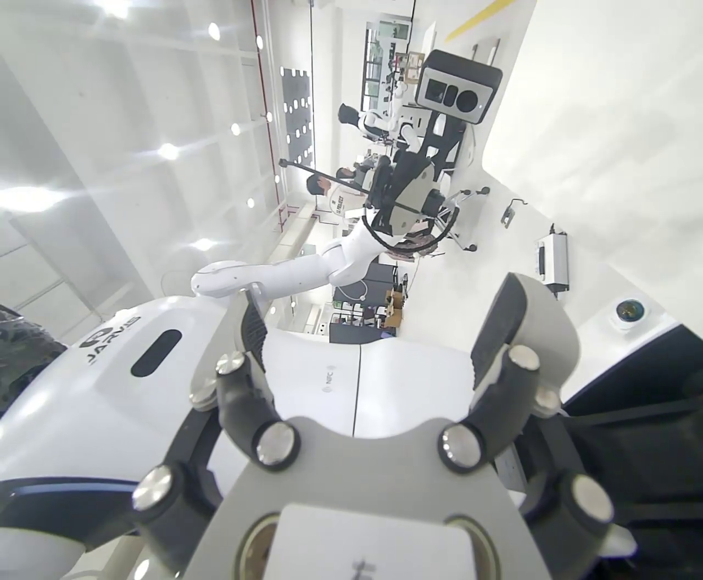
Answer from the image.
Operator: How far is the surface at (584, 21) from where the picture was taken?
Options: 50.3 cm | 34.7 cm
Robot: 34.7 cm
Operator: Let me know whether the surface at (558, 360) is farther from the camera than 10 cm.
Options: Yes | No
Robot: No
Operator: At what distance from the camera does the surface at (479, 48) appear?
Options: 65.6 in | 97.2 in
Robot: 97.2 in
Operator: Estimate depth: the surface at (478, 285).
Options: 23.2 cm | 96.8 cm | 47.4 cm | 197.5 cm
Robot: 197.5 cm
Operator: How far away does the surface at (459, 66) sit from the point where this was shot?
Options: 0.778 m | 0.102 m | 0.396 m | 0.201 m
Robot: 0.201 m
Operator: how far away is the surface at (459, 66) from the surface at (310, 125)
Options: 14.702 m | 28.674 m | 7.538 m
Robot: 7.538 m
